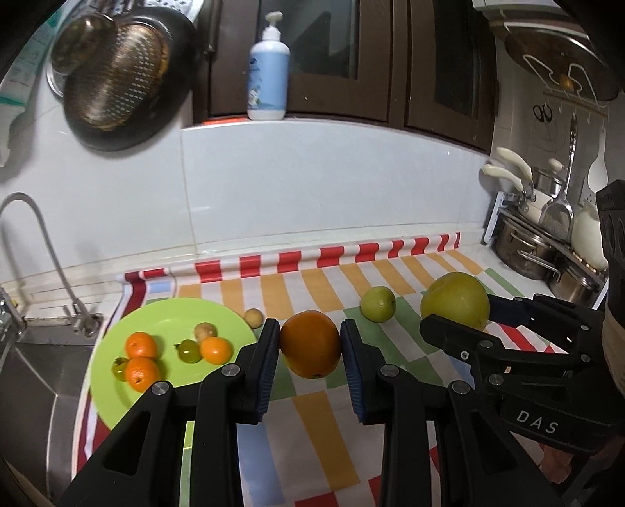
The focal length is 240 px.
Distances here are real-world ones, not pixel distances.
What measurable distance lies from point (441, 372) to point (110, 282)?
21.41 inches

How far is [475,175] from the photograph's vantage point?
0.459 metres

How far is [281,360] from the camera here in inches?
10.40

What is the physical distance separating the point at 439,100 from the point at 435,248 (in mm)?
357

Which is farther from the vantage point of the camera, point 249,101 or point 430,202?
point 430,202

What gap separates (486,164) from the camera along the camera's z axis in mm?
431

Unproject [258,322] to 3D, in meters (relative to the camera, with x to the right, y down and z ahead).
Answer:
(-0.067, 0.075, 0.301)

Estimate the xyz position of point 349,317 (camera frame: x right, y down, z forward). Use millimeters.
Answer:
(56, 74, 331)

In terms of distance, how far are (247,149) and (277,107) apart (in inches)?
3.14

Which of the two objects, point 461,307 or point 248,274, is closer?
point 461,307

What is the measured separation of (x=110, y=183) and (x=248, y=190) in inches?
9.14

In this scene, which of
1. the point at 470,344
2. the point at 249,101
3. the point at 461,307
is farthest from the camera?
the point at 249,101

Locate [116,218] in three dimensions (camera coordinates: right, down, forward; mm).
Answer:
(-315, -76, 292)

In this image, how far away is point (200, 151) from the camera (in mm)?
291

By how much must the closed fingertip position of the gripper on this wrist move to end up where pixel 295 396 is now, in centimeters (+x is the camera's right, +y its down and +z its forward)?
(-1.4, 10.4, 9.5)

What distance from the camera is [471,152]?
42.1 cm

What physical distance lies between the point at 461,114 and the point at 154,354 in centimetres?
77.4

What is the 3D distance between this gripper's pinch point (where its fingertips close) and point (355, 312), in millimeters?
223

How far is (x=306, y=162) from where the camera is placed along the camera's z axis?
0.348 metres

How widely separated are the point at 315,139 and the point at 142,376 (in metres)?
0.385

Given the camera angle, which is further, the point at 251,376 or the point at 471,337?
the point at 471,337

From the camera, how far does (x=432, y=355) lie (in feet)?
0.887

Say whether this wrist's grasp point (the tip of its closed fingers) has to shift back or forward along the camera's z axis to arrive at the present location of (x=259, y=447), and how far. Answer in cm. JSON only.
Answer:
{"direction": "forward", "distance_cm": 4.3}

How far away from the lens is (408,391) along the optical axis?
0.207 ft

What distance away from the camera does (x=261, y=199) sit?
1.187 ft

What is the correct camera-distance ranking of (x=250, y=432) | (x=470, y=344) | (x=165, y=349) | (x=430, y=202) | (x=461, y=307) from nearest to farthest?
(x=470, y=344)
(x=461, y=307)
(x=250, y=432)
(x=165, y=349)
(x=430, y=202)

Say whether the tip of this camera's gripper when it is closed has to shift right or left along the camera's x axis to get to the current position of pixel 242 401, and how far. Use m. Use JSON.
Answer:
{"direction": "left", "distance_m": 0.021}
